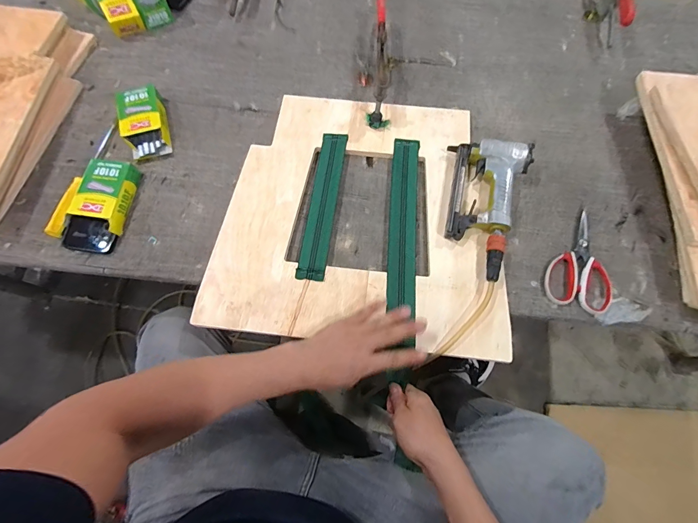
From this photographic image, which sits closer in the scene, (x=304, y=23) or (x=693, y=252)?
(x=693, y=252)

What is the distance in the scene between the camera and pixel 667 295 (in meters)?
0.557

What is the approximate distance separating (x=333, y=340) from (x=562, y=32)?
844 millimetres

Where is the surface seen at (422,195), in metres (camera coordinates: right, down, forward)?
(0.133, -0.121, 0.633)

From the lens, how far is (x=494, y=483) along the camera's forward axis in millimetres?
448

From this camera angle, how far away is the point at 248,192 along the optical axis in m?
0.618

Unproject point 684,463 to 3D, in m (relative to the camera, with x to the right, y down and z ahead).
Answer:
(0.886, 0.532, 0.919)

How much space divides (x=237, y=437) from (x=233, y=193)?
395 millimetres

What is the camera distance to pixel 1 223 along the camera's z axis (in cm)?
61.4

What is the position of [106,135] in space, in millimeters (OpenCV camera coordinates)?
(-473, -246, 679)

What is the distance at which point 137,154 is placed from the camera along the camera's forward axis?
67.1 centimetres

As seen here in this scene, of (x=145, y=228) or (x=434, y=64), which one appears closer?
(x=145, y=228)

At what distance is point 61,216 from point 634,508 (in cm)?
143.7

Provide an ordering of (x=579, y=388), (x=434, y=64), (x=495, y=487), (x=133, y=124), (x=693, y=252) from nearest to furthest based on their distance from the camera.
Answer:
1. (x=495, y=487)
2. (x=693, y=252)
3. (x=133, y=124)
4. (x=434, y=64)
5. (x=579, y=388)

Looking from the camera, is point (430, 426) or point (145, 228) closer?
point (430, 426)

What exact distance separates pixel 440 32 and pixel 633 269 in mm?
616

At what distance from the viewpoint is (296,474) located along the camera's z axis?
1.570 ft

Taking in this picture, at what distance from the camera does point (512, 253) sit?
1.940 feet

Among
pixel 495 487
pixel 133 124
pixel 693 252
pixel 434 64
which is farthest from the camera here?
pixel 434 64

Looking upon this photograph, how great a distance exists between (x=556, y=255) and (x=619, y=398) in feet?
2.336

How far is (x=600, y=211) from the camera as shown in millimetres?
609

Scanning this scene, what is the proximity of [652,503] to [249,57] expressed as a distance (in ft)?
4.756

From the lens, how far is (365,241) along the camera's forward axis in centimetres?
60.0
